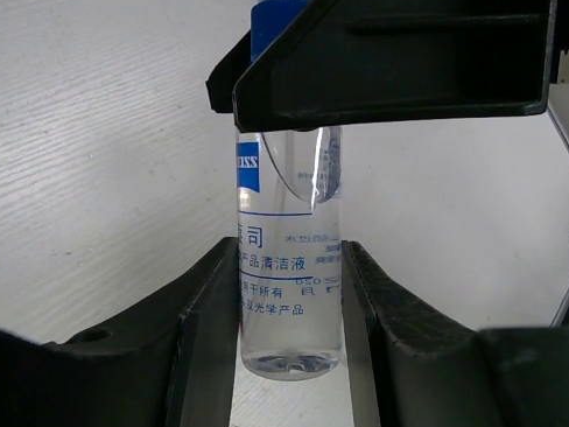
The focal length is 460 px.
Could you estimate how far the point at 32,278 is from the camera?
9.28 inches

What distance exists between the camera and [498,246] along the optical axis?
1.489 ft

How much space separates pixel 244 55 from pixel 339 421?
10.22 inches

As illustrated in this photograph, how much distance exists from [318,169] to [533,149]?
20.33 inches

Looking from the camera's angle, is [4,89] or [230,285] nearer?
[230,285]

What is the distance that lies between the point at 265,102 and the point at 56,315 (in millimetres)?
185

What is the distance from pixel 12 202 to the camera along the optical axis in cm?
23.8

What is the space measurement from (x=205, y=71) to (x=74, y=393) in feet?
0.956

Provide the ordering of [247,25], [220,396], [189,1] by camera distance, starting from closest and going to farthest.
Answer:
[220,396], [189,1], [247,25]

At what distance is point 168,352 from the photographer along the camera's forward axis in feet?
0.238

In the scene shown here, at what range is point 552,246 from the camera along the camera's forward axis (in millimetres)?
511

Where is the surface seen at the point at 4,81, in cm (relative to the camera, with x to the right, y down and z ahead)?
(-15.0, -7.1, 24.8)

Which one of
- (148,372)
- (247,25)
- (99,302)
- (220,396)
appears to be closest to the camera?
(148,372)

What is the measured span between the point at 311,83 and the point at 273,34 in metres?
0.022

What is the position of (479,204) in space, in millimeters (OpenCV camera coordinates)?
(199, -9, 453)

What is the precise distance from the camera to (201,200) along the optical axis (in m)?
0.293

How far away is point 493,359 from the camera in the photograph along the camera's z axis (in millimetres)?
34

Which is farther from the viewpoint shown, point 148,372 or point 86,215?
point 86,215

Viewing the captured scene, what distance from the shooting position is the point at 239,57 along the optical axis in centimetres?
14.4

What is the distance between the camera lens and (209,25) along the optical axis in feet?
1.066

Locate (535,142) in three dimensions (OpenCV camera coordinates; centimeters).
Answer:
(31.4, -8.8, 54.8)

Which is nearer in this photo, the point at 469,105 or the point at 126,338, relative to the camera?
the point at 126,338
